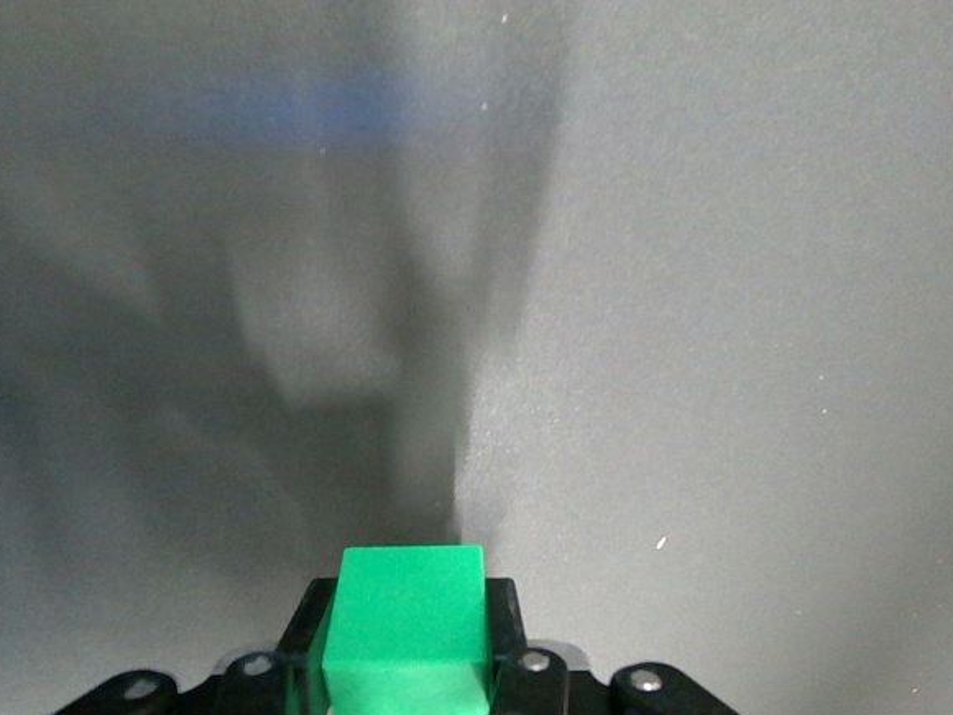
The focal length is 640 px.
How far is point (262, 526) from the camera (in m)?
0.182
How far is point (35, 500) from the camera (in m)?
0.170
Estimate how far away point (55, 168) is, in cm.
12.6
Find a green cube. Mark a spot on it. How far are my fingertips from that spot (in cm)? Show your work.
Where the fingertips would meet: pixel (413, 642), depth ≈ 16.4 cm
Green cube: pixel (406, 650), depth ≈ 13.2 cm
Forward = object depth - fingertip depth = 13.2 - 16.4 = -3.2 cm
Right of the fingertips ≈ 0.1 cm
Down from the fingertips ≈ -1.1 cm
Straight-line distance = √(forward² + right² + down²) = √((-3.2)² + 0.1² + (-1.1)²) = 3.4 cm
